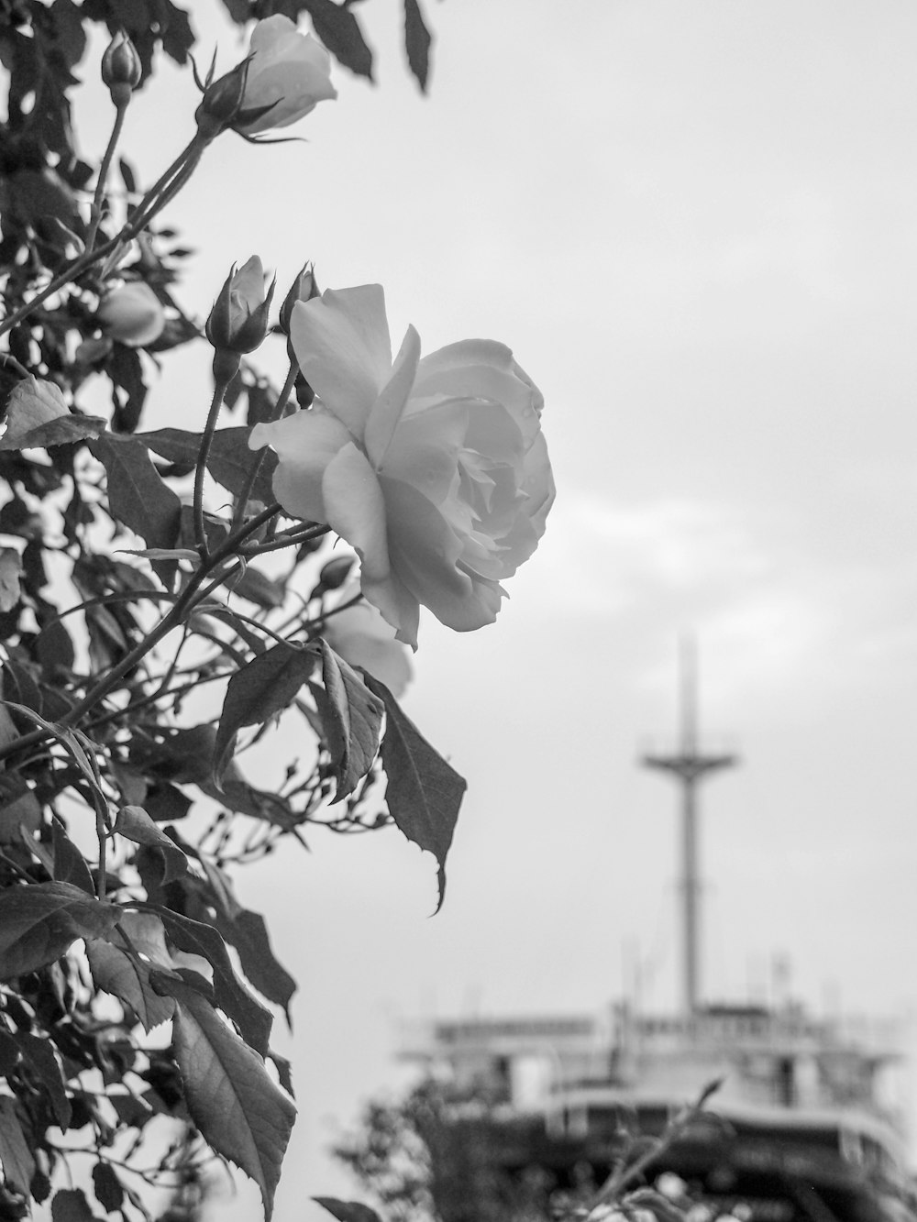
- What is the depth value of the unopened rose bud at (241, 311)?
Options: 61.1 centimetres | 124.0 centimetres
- 61.1 centimetres
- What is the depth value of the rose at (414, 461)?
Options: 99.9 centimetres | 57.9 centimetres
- 57.9 centimetres
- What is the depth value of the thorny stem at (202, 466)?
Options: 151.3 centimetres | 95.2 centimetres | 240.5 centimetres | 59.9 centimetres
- 59.9 centimetres
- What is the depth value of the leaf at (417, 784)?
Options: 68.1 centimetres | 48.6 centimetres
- 68.1 centimetres
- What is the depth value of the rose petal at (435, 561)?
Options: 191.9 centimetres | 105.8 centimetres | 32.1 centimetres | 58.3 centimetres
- 58.3 centimetres
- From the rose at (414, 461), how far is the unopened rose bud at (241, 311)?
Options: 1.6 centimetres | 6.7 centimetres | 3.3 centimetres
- 6.7 centimetres
